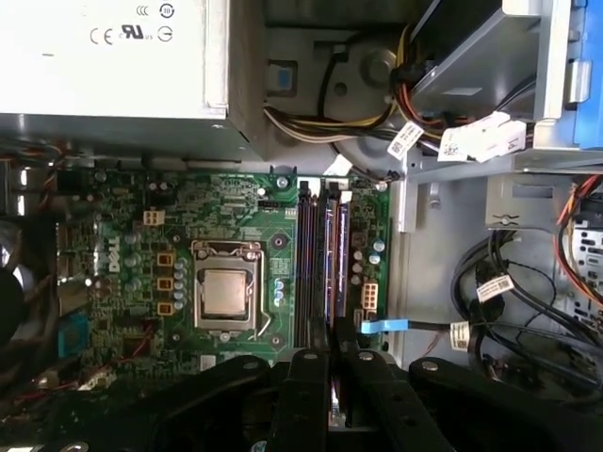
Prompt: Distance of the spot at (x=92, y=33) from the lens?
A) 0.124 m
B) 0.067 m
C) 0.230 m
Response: A) 0.124 m

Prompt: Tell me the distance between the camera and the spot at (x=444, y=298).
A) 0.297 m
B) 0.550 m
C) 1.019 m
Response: A) 0.297 m

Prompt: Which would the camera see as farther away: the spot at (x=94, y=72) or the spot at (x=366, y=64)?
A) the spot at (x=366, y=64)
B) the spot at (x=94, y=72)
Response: A) the spot at (x=366, y=64)

